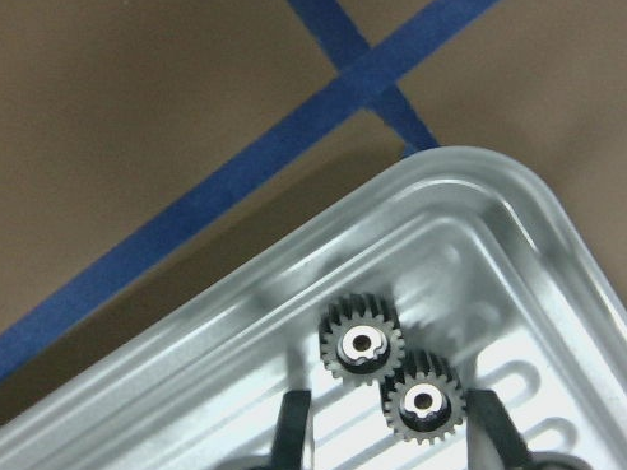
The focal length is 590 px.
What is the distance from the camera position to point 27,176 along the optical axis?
155mm

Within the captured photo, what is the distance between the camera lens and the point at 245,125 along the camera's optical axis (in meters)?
0.149

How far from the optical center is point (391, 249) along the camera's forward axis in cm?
15.2

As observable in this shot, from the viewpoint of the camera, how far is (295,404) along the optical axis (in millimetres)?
151

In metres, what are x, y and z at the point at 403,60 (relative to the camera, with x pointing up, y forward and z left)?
(0.043, 0.144, -0.022)

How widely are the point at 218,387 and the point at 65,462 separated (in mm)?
48

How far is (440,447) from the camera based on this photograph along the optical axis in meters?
0.163

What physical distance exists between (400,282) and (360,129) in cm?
4.1

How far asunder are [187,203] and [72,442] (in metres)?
0.074

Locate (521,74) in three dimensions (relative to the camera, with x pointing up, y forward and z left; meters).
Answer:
(0.040, 0.143, -0.052)

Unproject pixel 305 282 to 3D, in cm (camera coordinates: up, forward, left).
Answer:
(-1.2, 15.4, 0.2)

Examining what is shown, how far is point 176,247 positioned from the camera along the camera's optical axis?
157 millimetres

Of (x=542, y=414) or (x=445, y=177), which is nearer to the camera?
(x=445, y=177)

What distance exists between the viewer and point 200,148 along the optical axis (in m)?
0.151

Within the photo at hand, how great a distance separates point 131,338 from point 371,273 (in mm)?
67

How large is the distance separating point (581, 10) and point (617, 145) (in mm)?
35

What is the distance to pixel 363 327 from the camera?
0.146 m

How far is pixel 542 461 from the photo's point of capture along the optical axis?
4.66 inches

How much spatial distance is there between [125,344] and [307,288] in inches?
1.90
